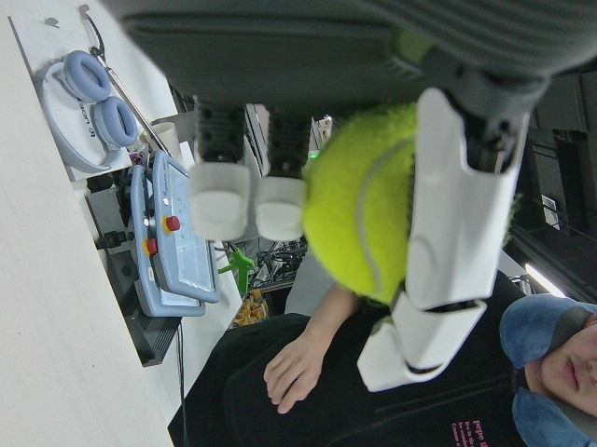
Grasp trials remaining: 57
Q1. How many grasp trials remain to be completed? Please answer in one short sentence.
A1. There are 57 grasp trials remaining.

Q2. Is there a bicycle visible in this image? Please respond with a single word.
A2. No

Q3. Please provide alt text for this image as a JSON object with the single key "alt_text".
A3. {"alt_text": "A robotic hand holds a tennis ball near a white table, with a person in dark clothing in the background."}

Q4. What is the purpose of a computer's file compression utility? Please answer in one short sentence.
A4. It reduces the size of files so that they require less storage space and can be transferred more quickly.

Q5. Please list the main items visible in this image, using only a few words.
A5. Robotic gripper, tennis ball, headphones, control pendants, person

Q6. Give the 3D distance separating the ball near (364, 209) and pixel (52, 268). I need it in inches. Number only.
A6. 23.1

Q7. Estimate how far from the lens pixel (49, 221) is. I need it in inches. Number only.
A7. 23.4

